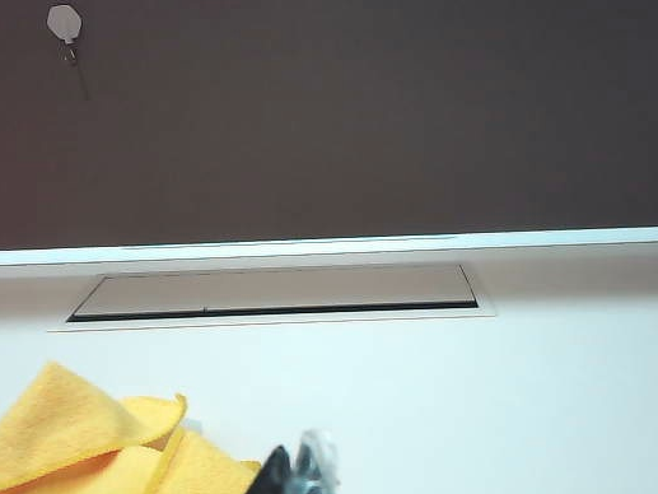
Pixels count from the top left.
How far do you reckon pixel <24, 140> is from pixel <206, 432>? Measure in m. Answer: 0.384 metres
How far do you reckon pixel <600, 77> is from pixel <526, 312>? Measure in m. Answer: 0.250 metres
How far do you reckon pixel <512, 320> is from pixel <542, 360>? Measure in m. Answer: 0.061 metres
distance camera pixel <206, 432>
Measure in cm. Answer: 38.7 centimetres
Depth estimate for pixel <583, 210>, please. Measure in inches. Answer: 24.3 inches
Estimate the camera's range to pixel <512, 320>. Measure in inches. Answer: 19.6 inches
